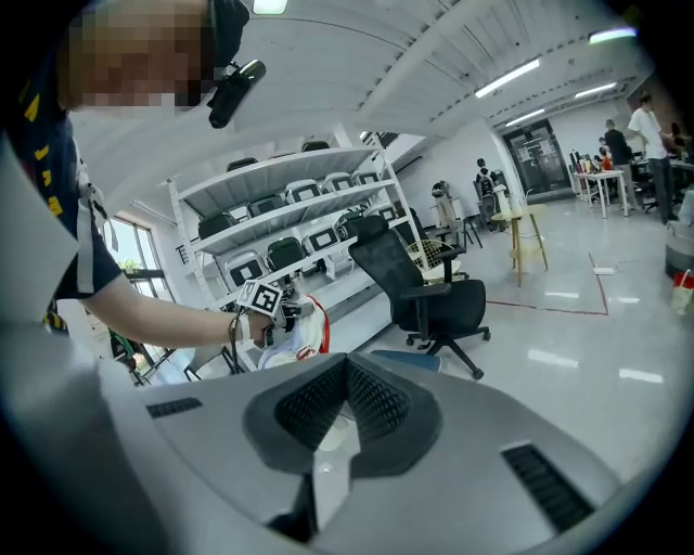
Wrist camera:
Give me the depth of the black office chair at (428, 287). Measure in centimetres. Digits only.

71.8

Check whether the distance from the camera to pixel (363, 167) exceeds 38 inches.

Yes.

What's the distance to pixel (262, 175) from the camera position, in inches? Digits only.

45.9

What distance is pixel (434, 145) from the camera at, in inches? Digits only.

135.4

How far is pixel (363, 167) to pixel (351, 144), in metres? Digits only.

0.345

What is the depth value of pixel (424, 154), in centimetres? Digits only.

377.3

